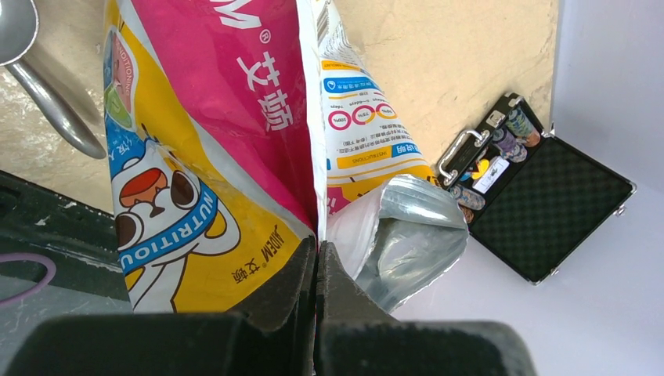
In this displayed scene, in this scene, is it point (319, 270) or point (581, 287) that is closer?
point (319, 270)

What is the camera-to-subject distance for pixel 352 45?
412mm

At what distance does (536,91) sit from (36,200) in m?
0.848

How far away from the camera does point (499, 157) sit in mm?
747

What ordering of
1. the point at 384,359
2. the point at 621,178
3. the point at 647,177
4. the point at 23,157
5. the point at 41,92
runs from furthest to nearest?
the point at 647,177
the point at 621,178
the point at 23,157
the point at 41,92
the point at 384,359

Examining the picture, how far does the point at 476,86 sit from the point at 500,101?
0.288 ft

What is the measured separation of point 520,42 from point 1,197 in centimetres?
73.7

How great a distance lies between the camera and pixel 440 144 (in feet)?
2.102

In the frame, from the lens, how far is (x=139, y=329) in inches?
1.27

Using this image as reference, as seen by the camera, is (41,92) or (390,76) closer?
(41,92)

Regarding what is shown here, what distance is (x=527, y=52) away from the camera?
0.607 metres

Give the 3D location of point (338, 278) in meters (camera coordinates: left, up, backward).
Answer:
(0.000, -0.026, -0.099)

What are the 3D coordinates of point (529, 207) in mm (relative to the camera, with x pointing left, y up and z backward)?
(-455, -40, -790)

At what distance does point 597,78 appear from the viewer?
0.657 metres

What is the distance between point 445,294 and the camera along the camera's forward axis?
87.2cm

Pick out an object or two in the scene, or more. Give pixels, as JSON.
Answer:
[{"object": "bag", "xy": [211, 141]}]

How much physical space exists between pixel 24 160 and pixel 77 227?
0.091 m

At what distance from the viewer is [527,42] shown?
0.590 m
